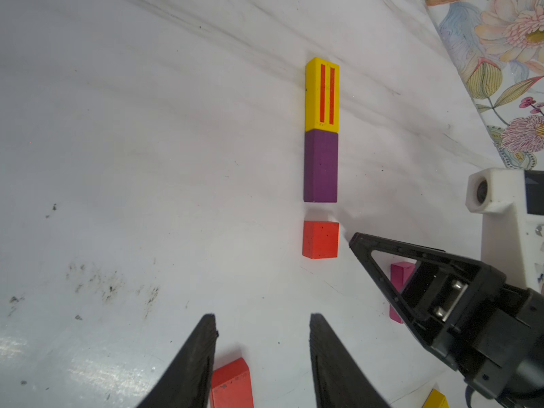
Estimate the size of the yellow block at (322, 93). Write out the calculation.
Physical size ~ 5.7 cm
Edges: (321, 129), (323, 60)
Size in pixels = sqrt((323 - 321)**2 + (129 - 60)**2) = 69 px
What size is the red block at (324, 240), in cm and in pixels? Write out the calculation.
Physical size ~ 3.2 cm
Edges: (303, 239), (338, 241)
Size in pixels = sqrt((338 - 303)**2 + (241 - 239)**2) = 35 px
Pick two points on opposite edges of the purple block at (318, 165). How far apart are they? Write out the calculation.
Physical size ~ 3.0 cm
Edges: (304, 165), (337, 166)
Size in pixels = sqrt((337 - 304)**2 + (166 - 165)**2) = 33 px
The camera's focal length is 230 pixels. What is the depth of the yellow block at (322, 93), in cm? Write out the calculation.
Depth = focal length * physical size / size in pixels = 230 * 5.7 / 69 = 19.0 cm
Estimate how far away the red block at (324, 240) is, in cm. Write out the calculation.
Depth = focal length * physical size / size in pixels = 230 * 3.2 / 35 = 21.0 cm
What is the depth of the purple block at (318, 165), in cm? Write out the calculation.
Depth = focal length * physical size / size in pixels = 230 * 3.0 / 33 = 20.9 cm
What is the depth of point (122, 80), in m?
0.143
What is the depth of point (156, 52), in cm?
15.2
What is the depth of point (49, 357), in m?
0.129
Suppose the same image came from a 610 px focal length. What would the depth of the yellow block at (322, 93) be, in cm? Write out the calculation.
Depth = focal length * physical size / size in pixels = 610 * 5.7 / 69 = 50.4 cm
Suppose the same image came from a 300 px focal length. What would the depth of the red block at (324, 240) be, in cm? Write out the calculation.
Depth = focal length * physical size / size in pixels = 300 * 3.2 / 35 = 27.4 cm
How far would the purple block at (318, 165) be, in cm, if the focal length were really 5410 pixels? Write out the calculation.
Depth = focal length * physical size / size in pixels = 5410 * 3.0 / 33 = 491.8 cm
